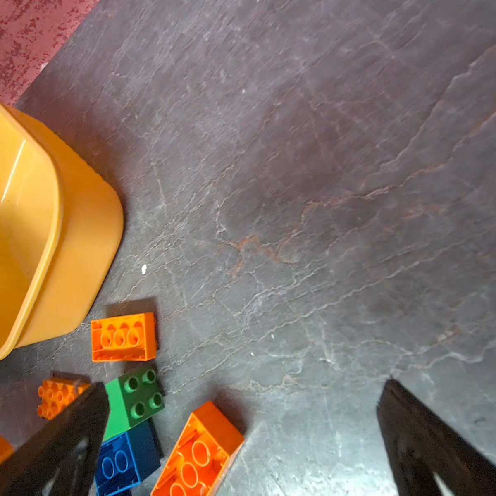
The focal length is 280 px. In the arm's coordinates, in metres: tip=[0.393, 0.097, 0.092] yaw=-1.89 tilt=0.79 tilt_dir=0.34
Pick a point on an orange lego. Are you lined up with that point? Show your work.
Orange lego: at (210, 439)
Where the gripper would land if lowered vertically: (308, 350)
Offset right in the picture: about -0.055 m
Offset up in the picture: about -0.051 m
Picture right, in the arm's axes = (cos(yaw), sin(yaw)) = (cos(-1.89), sin(-1.89)) = (-0.314, -0.949)
Picture up, in the arm's axes = (-sin(yaw), cos(yaw)) = (0.949, -0.314)
Move = offset right * picture right + offset up * picture up = -0.055 * (-0.314, -0.949) + (-0.051) * (0.949, -0.314) = (-0.031, 0.068) m
New position = tip + move = (0.393, 0.097) + (-0.031, 0.068) = (0.362, 0.165) m
Distance to move = sqrt((-0.031)^2 + 0.068^2) = 0.075 m
Lined up (within 0.02 m)? 0.075 >= 0.02, so no
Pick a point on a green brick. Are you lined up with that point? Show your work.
Green brick: at (133, 391)
Where the gripper would land if lowered vertically: (308, 350)
Offset right in the picture: about -0.118 m
Offset up in the picture: about -0.035 m
Picture right, in the arm's axes = (cos(yaw), sin(yaw)) = (cos(-1.89), sin(-1.89)) = (-0.314, -0.949)
Picture up, in the arm's axes = (-sin(yaw), cos(yaw)) = (0.949, -0.314)
Move = offset right * picture right + offset up * picture up = -0.118 * (-0.314, -0.949) + (-0.035) * (0.949, -0.314) = (0.004, 0.123) m
New position = tip + move = (0.393, 0.097) + (0.004, 0.123) = (0.397, 0.220) m
Distance to move = sqrt(0.004^2 + 0.123^2) = 0.123 m
Lined up (within 0.02 m)? 0.123 >= 0.02, so no
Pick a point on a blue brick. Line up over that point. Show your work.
Blue brick: at (127, 462)
Where the gripper would land if lowered vertically: (308, 350)
Offset right in the picture: about -0.123 m
Offset up in the picture: about -0.080 m
Picture right, in the arm's axes = (cos(yaw), sin(yaw)) = (cos(-1.89), sin(-1.89)) = (-0.314, -0.949)
Picture up, in the arm's axes = (-sin(yaw), cos(yaw)) = (0.949, -0.314)
Move = offset right * picture right + offset up * picture up = -0.123 * (-0.314, -0.949) + (-0.080) * (0.949, -0.314) = (-0.037, 0.142) m
New position = tip + move = (0.393, 0.097) + (-0.037, 0.142) = (0.356, 0.239) m
Distance to move = sqrt((-0.037)^2 + 0.142^2) = 0.147 m
Lined up before the move (within 0.02 m)? 0.147 >= 0.02, so no
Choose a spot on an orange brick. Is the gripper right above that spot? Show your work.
Orange brick: at (58, 391)
Where the gripper would land if lowered vertically: (308, 350)
Offset right in the picture: about -0.229 m
Offset up in the picture: about -0.057 m
Picture right, in the arm's axes = (cos(yaw), sin(yaw)) = (cos(-1.89), sin(-1.89)) = (-0.314, -0.949)
Picture up, in the arm's axes = (-sin(yaw), cos(yaw)) = (0.949, -0.314)
Move = offset right * picture right + offset up * picture up = -0.229 * (-0.314, -0.949) + (-0.057) * (0.949, -0.314) = (0.018, 0.235) m
New position = tip + move = (0.393, 0.097) + (0.018, 0.235) = (0.411, 0.332) m
Distance to move = sqrt(0.018^2 + 0.235^2) = 0.236 m
Lined up (within 0.02 m)? 0.236 >= 0.02, so no
